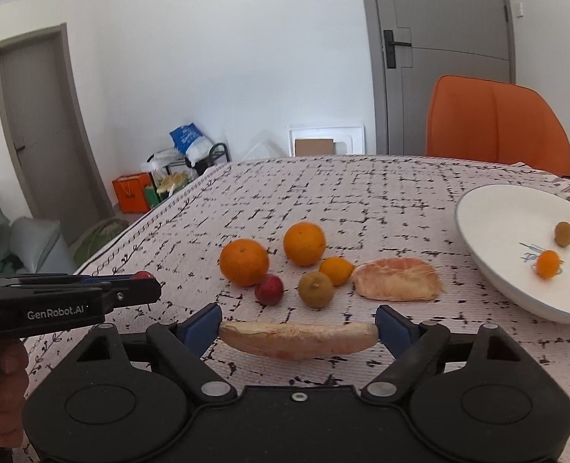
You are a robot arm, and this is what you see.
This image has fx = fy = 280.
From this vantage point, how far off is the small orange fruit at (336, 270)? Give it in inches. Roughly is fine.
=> 9
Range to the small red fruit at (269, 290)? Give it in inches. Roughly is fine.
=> 8
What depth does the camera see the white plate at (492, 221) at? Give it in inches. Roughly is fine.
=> 9
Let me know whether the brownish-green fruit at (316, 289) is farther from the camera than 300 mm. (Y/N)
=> N
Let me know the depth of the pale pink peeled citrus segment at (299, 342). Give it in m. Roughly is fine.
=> 0.12
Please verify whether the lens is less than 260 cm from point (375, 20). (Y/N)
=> Y
